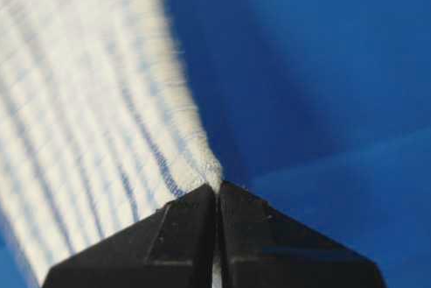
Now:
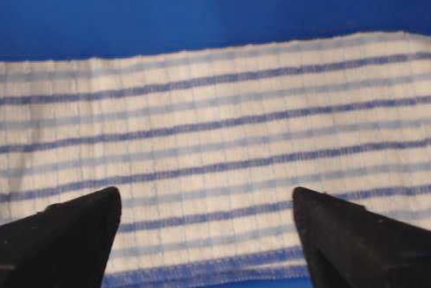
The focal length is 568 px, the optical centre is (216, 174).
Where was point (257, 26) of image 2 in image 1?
out of view
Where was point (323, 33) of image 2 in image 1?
out of view
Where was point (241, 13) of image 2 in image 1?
out of view
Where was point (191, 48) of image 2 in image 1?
out of view
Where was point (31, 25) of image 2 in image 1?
out of view
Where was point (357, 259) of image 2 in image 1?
on the gripper
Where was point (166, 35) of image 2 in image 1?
out of view
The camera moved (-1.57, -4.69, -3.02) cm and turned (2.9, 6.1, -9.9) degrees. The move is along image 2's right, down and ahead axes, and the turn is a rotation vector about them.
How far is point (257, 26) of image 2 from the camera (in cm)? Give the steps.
Same point in image 1: out of view, so can't triangulate
Estimated depth ≈ 35.0 cm
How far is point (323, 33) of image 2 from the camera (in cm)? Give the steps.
Same point in image 1: out of view, so can't triangulate
Estimated depth ≈ 35.2 cm
